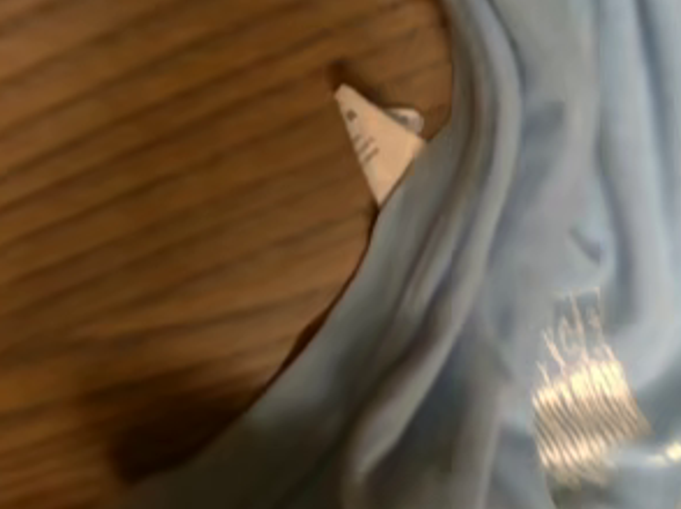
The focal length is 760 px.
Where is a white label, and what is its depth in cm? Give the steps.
Pixel: (378, 137)
Endpoints: (352, 147), (422, 122)
Span in pixels = √((422 − 352)² + (147 − 122)²) = 74 px
Physical span ≈ 1.6 cm
Distance from the camera = focal length × physical span ÷ span in pixels = 760 × 1.6 ÷ 74 = 16.4 cm
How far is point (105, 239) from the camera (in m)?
0.165
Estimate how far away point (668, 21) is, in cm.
16.8
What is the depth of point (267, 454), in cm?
18.2
